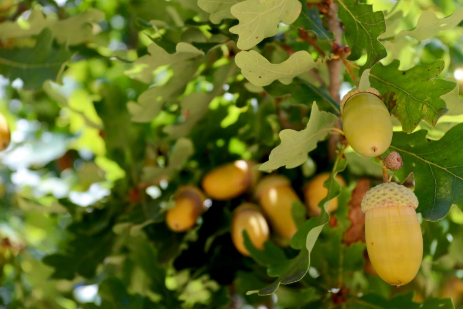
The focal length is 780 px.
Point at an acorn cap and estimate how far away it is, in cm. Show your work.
Location: (389, 196)
Edges: (362, 199), (415, 195)
Span in pixels = √((415 − 362)² + (199 − 195)²) = 53 px
Physical span ≈ 1.7 cm
Depth = focal length × physical span / span in pixels = 780 × 1.7 / 53 = 25.0 cm
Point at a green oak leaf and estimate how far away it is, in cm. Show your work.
Location: (300, 240)
Edges: (264, 295), (342, 149)
Span in pixels = √((342 − 264)² + (295 − 149)²) = 166 px
Physical span ≈ 5.6 cm
Depth = focal length × physical span / span in pixels = 780 × 5.6 / 166 = 26.3 cm
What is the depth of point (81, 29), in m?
0.346
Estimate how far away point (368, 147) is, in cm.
23.5
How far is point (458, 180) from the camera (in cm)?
25.5
